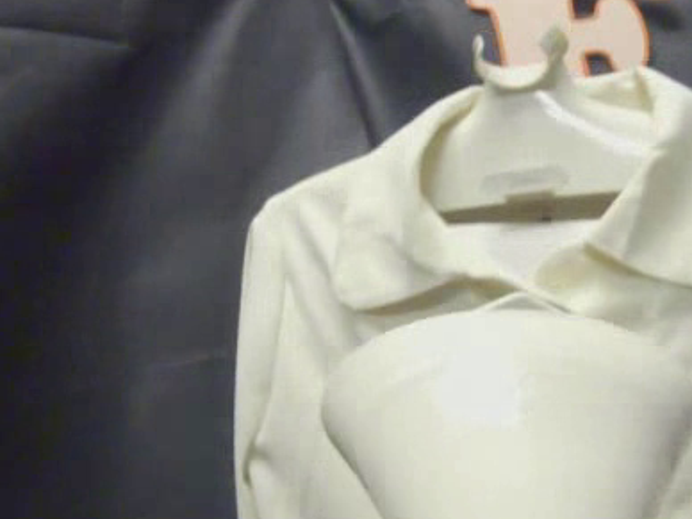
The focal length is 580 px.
The steamer at pixel (514, 503) or the point at (198, 188), farther from camera?
a. the steamer at pixel (514, 503)
b. the point at (198, 188)
b

Can you estimate how far the point at (354, 49) is from the steamer at pixel (514, 503)?
a. 0.425 m
b. 0.809 m
c. 1.541 m
d. 2.936 m
b

Is the point at (75, 471) less than 1 m out from the lens?
a. No
b. Yes
b

Of the two, the point at (239, 61) and the point at (505, 140), which is closest to the camera?
a. the point at (505, 140)
b. the point at (239, 61)
a

